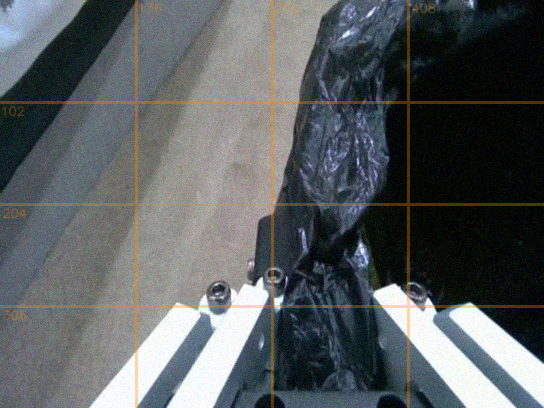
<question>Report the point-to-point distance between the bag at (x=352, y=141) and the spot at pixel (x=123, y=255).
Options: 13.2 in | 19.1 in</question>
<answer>19.1 in</answer>
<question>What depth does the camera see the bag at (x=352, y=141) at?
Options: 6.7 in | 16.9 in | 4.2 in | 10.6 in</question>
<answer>4.2 in</answer>
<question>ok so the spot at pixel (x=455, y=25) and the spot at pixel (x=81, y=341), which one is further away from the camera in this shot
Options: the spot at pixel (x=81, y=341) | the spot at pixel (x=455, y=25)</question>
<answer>the spot at pixel (x=81, y=341)</answer>
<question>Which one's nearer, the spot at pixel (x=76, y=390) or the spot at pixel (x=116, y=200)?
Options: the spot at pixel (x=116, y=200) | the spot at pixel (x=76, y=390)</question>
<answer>the spot at pixel (x=76, y=390)</answer>
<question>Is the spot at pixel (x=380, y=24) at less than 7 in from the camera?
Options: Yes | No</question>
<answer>Yes</answer>
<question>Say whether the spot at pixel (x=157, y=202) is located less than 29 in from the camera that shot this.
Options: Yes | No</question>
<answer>Yes</answer>
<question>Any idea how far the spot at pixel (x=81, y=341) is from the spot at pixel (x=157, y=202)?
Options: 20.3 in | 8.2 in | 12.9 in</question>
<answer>8.2 in</answer>
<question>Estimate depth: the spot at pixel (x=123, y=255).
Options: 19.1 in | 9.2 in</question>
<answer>19.1 in</answer>
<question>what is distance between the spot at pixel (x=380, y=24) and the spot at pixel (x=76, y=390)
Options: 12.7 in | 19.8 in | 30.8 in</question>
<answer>19.8 in</answer>
